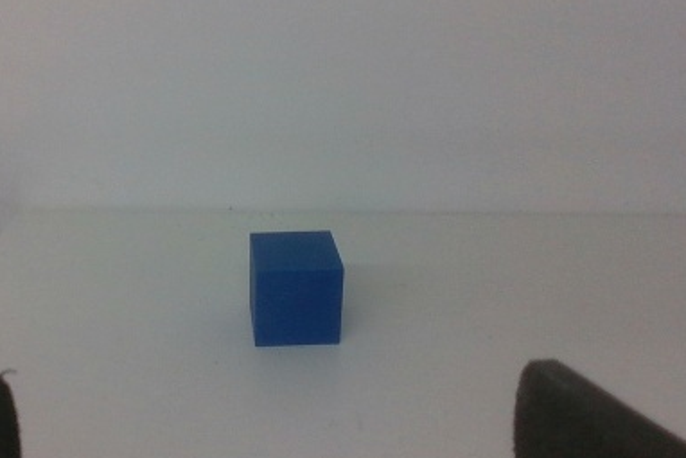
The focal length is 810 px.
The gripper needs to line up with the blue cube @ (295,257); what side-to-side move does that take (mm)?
Probably 27 mm right.
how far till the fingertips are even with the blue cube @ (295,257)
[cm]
31.6 cm along the approach axis.
